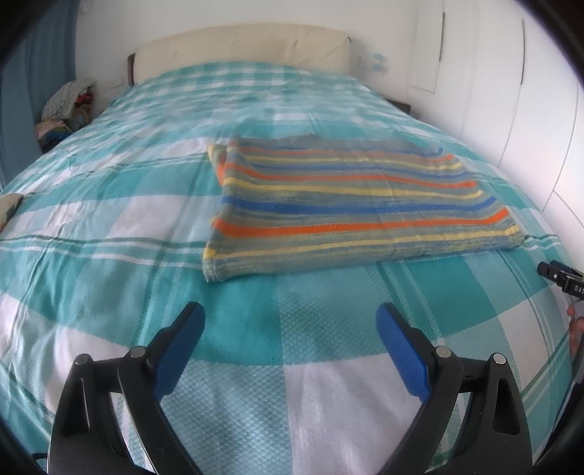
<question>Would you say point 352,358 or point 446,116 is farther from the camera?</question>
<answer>It would be point 446,116.</answer>
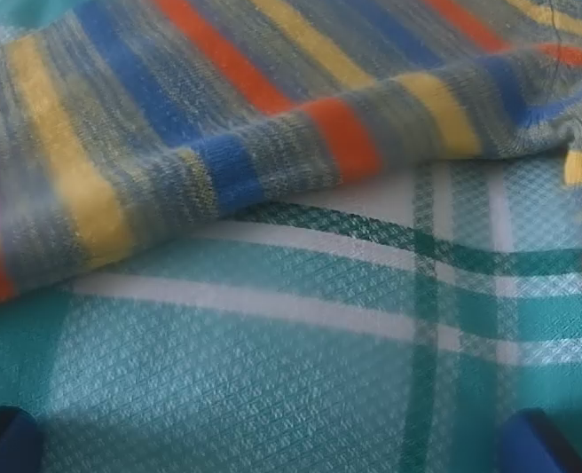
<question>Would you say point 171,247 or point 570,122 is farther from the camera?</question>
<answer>It would be point 570,122.</answer>
